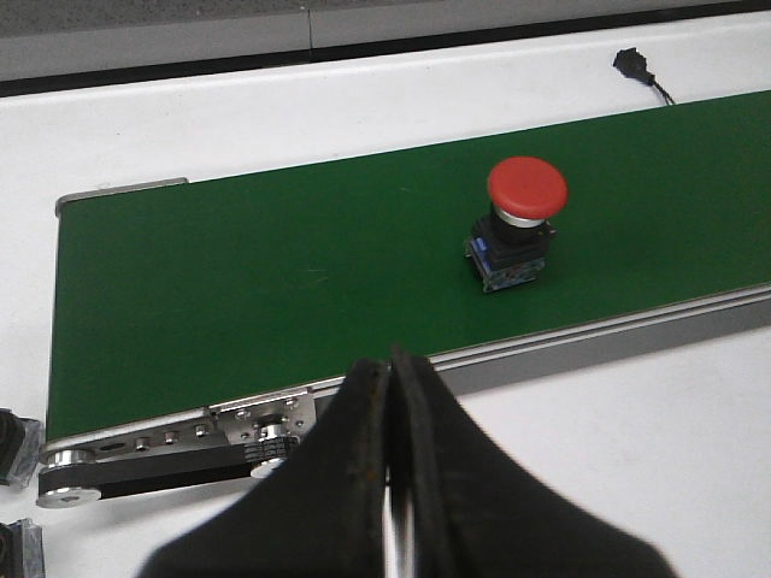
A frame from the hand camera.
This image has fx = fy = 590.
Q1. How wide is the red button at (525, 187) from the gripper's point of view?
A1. 3.6 centimeters

